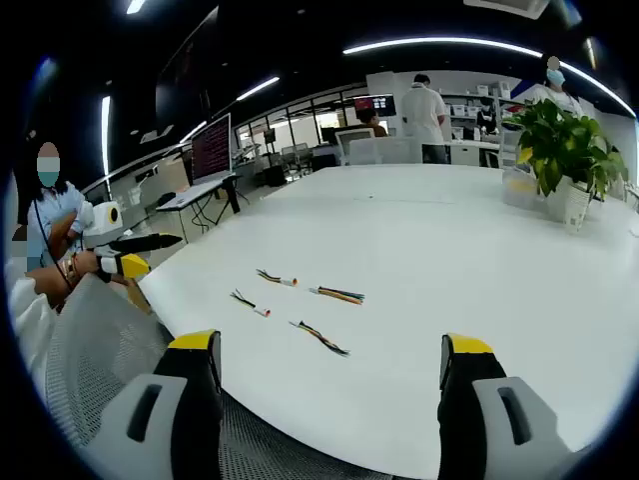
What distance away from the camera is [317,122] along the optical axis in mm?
5030

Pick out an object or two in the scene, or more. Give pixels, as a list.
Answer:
- plant [564,145]

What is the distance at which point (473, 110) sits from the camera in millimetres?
3458

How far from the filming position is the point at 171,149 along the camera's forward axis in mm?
4019

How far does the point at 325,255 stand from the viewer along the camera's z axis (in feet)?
1.25

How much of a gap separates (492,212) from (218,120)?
0.98 m

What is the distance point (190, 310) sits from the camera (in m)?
0.30

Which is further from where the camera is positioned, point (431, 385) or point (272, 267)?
point (272, 267)

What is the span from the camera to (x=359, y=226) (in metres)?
0.46

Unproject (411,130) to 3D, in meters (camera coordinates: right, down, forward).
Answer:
(1.013, -1.327, 2.106)

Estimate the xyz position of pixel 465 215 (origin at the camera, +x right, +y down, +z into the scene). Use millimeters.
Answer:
(326, -63, 414)

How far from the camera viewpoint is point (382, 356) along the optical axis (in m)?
0.19

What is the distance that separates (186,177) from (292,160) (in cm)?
290.8

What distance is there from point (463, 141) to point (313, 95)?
4.07m

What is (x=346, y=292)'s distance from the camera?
0.945 feet

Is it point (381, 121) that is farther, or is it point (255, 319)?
point (381, 121)

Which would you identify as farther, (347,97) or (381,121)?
(347,97)

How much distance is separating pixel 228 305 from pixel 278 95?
6020 millimetres
